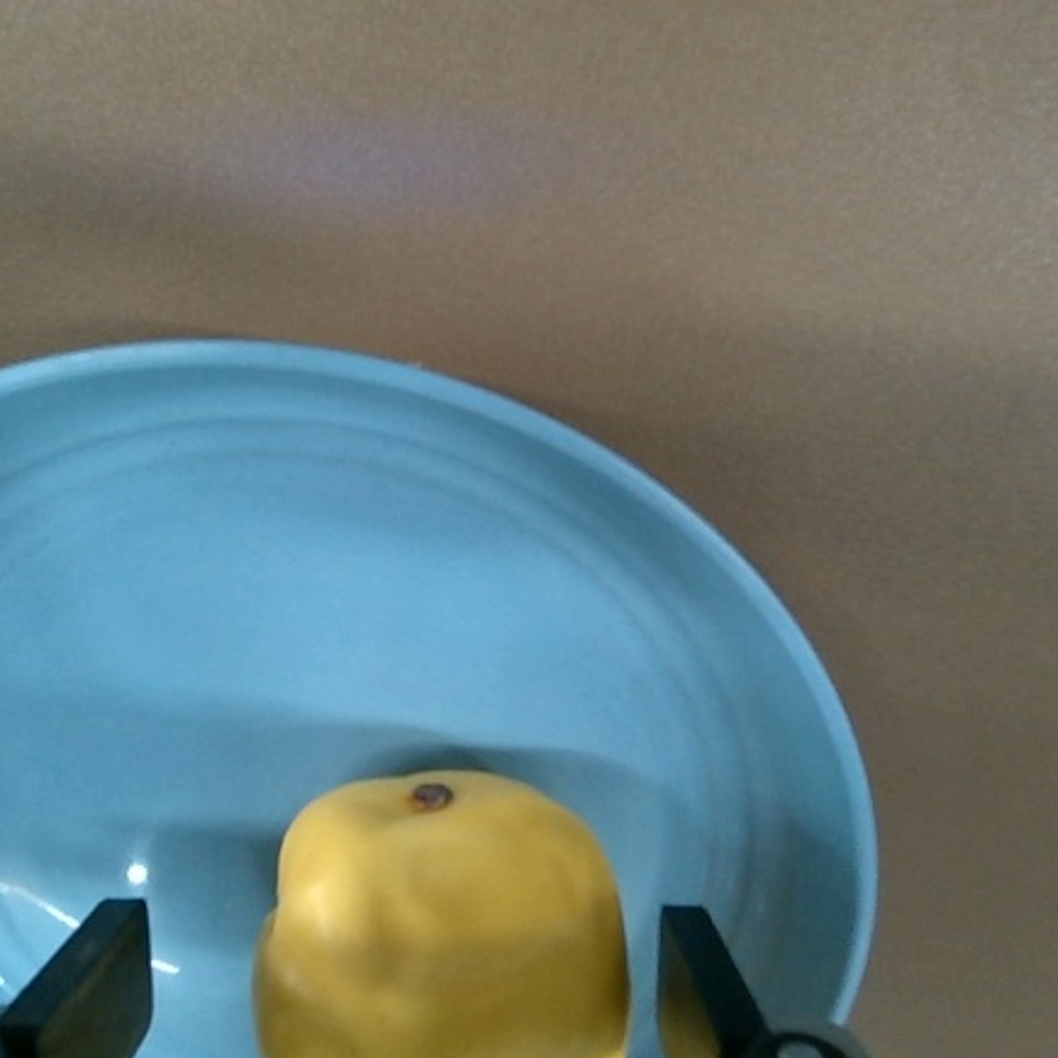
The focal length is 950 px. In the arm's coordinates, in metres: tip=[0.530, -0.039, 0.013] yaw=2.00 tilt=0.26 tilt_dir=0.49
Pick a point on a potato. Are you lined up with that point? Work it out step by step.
Potato: pixel (444, 966)
Where the gripper would land: (411, 932)
Offset right in the picture ≈ 0.006 m
Offset up in the picture ≈ 0.021 m (as if seen from straight overhead; perspective puts the point's pixel below the landing spot)
Picture right, in the arm's axes = (cos(yaw), sin(yaw)) = (cos(2.00), sin(2.00)) = (-0.416, 0.909)
Picture up, in the arm's axes = (-sin(yaw), cos(yaw)) = (-0.909, -0.416)
Move = offset right * picture right + offset up * picture up = 0.006 * (-0.416, 0.909) + 0.021 * (-0.909, -0.416) = (-0.022, -0.003) m
Goal = tip + move = (0.530, -0.039) + (-0.022, -0.003) = (0.508, -0.042) m
Length of the move = sqrt((-0.022)^2 + (-0.003)^2) = 0.022 m
Lined up (within 0.02 m)? 0.022 >= 0.02, so no
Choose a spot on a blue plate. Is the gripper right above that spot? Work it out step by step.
Blue plate: pixel (176, 588)
Where the gripper would land: (411, 932)
Offset right in the picture ≈ -0.036 m
Offset up in the picture ≈ 0.061 m
Picture right, in the arm's axes = (cos(yaw), sin(yaw)) = (cos(2.00), sin(2.00)) = (-0.416, 0.909)
Picture up, in the arm's axes = (-sin(yaw), cos(yaw)) = (-0.909, -0.416)
Move = offset right * picture right + offset up * picture up = -0.036 * (-0.416, 0.909) + 0.061 * (-0.909, -0.416) = (-0.040, -0.058) m
Goal = tip + move = (0.530, -0.039) + (-0.040, -0.058) = (0.490, -0.097) m
Length of the move = sqrt((-0.040)^2 + (-0.058)^2) = 0.070 m
Lined up (within 0.02 m)? 0.070 >= 0.02, so no
